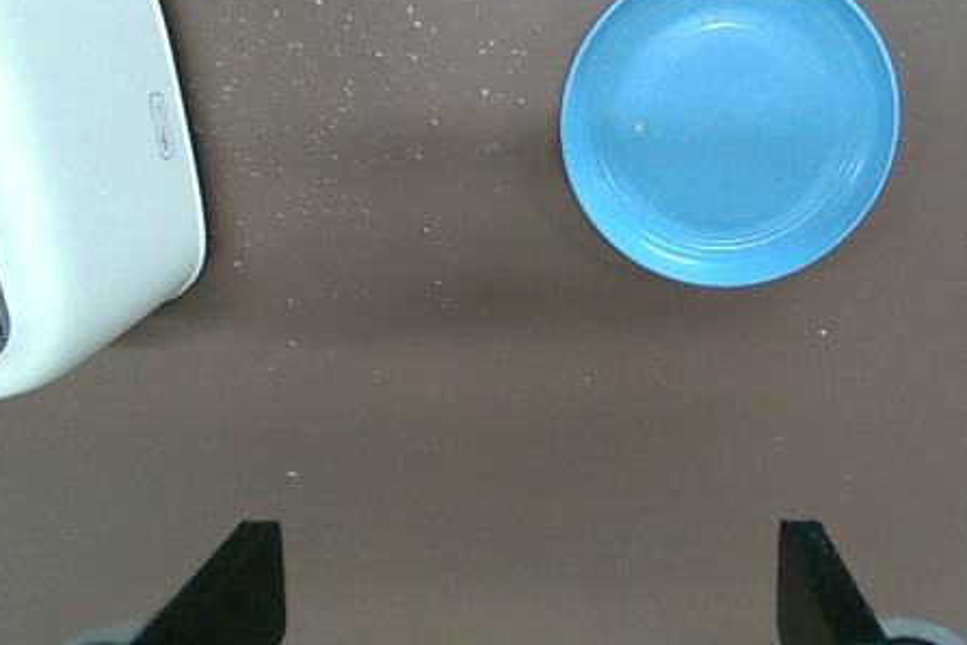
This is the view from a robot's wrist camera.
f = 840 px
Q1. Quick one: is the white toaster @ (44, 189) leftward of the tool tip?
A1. Yes

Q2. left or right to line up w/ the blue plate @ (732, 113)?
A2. Right

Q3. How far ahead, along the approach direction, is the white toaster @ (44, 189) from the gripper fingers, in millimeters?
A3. 216 mm

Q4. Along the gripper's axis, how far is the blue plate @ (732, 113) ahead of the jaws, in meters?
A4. 0.351 m

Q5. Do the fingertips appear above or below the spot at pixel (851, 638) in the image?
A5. Above

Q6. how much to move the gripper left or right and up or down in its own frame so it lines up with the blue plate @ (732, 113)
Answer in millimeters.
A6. Right 97 mm; up 97 mm

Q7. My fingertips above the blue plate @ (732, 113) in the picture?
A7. No

